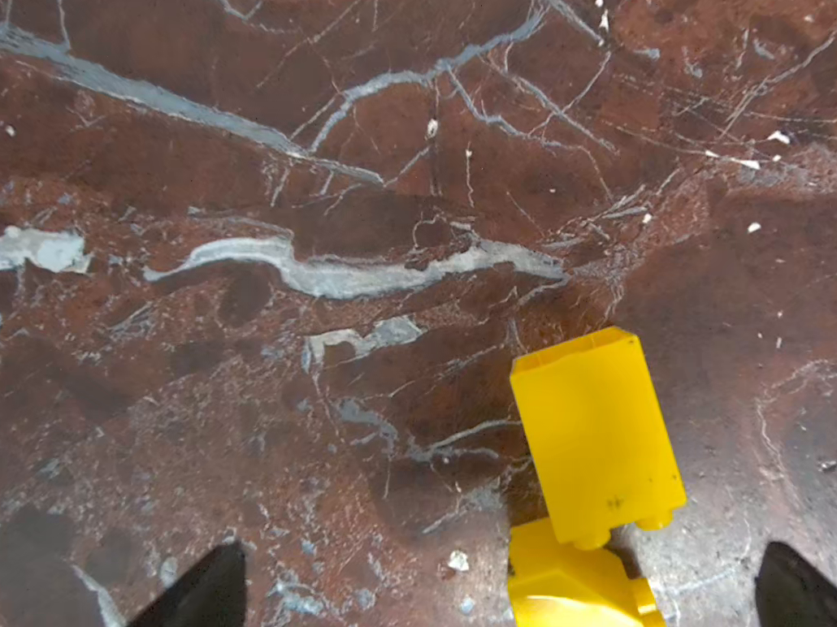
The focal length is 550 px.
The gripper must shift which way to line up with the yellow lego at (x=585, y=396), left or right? Right
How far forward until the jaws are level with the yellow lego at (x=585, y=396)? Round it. 0.04 m
